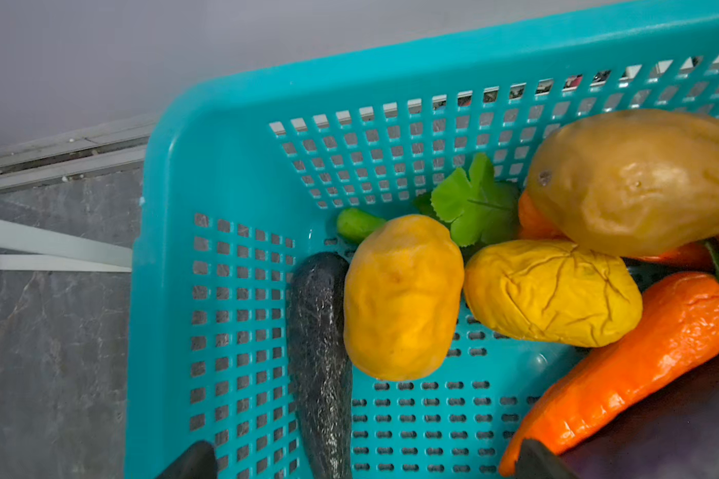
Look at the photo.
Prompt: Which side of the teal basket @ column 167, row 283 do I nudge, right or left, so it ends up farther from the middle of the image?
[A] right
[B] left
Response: [A]

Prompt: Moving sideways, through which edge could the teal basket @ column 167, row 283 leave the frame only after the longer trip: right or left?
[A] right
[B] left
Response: [A]

